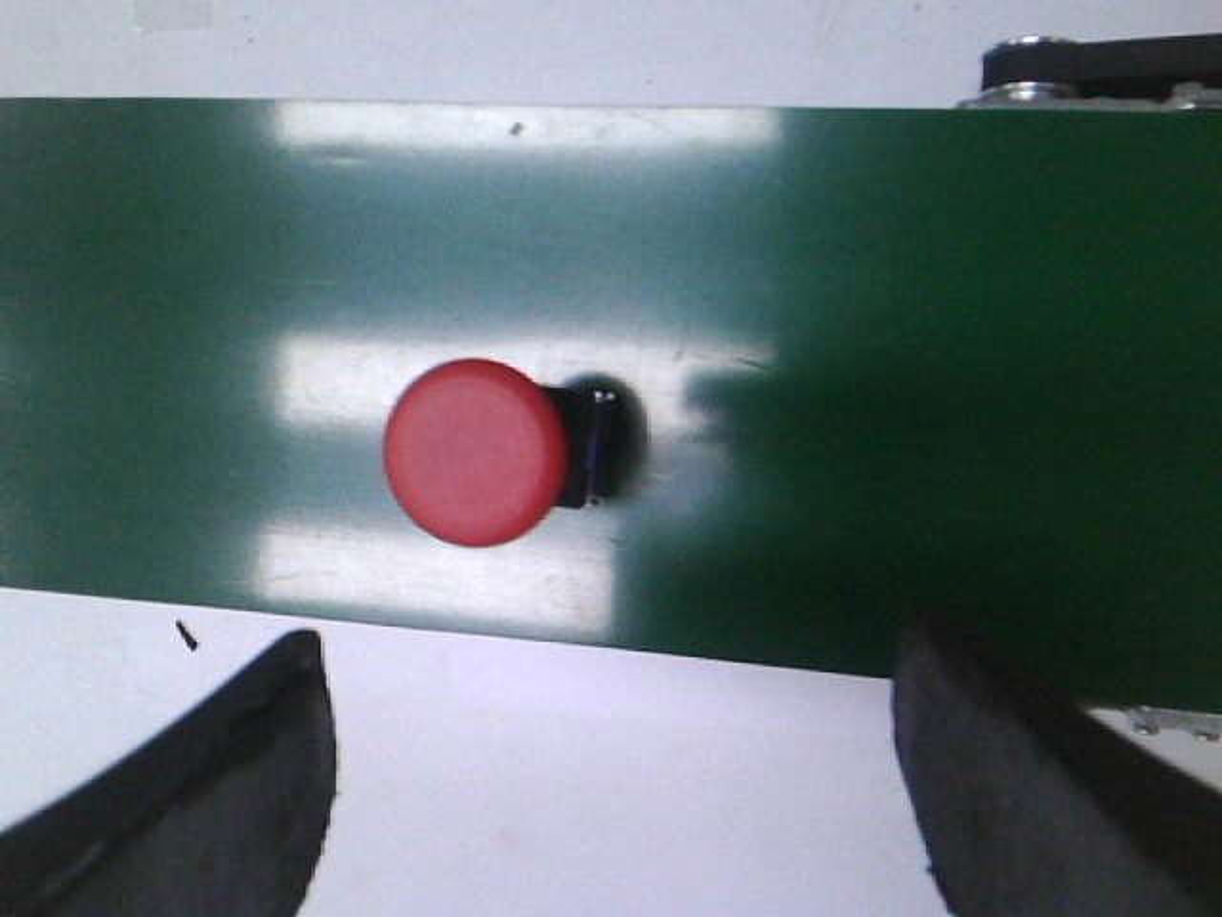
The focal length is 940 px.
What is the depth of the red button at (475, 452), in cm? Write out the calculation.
True size: about 3.4 cm
Edge pixels: (475, 360), (475, 545)
Size in pixels = 545 - 360 = 185 px
Distance from the camera = focal length * true size / size in pixels = 940 * 3.4 / 185 = 17.3 cm
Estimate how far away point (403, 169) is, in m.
0.26
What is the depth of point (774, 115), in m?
0.24
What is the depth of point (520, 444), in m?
0.17
